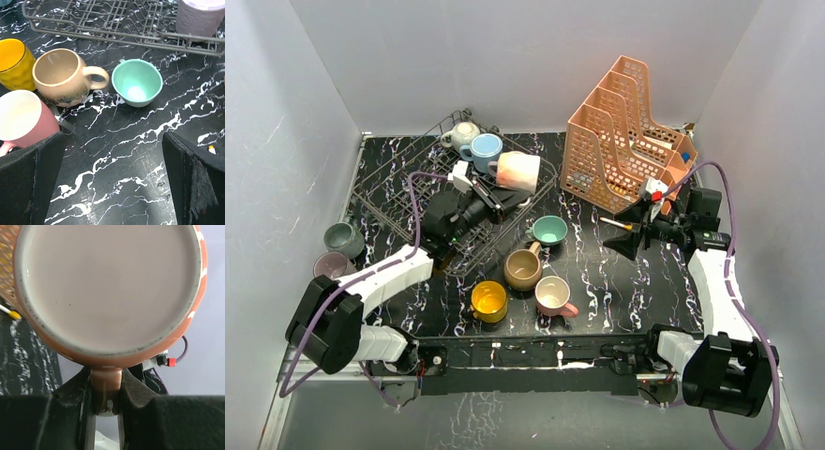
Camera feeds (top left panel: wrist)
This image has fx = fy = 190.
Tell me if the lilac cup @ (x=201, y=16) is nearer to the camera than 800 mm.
yes

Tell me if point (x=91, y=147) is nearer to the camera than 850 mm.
yes

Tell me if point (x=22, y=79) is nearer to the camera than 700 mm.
yes

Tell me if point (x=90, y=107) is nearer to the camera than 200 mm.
no

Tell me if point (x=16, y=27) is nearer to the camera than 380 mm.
no

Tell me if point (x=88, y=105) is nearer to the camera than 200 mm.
no

